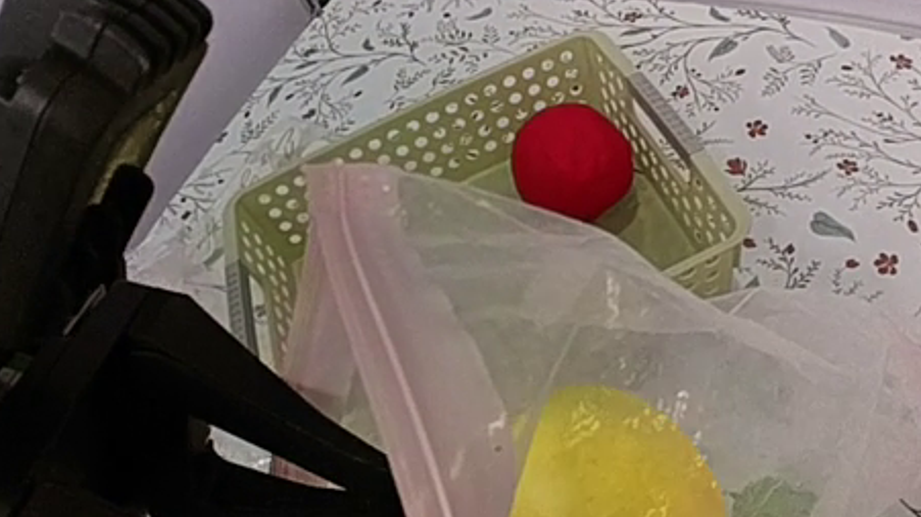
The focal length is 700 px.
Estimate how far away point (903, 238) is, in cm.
37.7
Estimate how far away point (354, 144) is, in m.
0.477
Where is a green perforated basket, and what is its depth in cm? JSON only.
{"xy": [683, 217], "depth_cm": 42.1}
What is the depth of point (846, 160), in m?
0.422
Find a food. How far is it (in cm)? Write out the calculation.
Position in the image: (572, 162)
Edge pixels: (515, 141), (632, 178)
Size in pixels = sqrt((632 - 515)**2 + (178 - 141)**2) = 123 px
True size ~ 7.8 cm
Distance from the camera = focal length * true size / size in pixels = 700 * 7.8 / 123 = 44.4 cm
